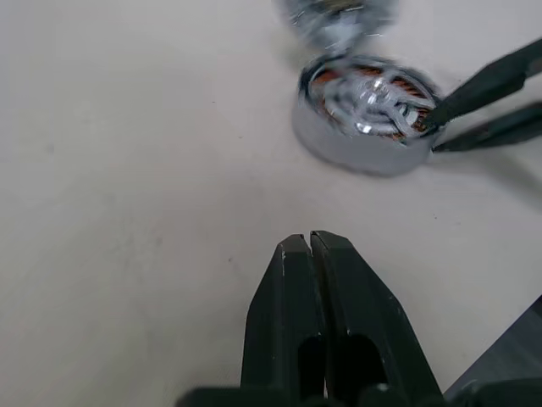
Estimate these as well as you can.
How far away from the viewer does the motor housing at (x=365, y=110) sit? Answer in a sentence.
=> I'd estimate 18.0 cm.
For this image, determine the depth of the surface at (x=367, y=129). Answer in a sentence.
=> The depth is 17.3 cm.
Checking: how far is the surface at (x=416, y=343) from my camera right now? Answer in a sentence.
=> It's 6.2 cm away.
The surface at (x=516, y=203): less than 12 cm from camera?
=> No
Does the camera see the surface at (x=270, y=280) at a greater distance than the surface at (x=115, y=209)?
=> No
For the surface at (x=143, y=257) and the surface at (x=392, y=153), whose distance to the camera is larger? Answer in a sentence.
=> That would be the surface at (x=392, y=153).
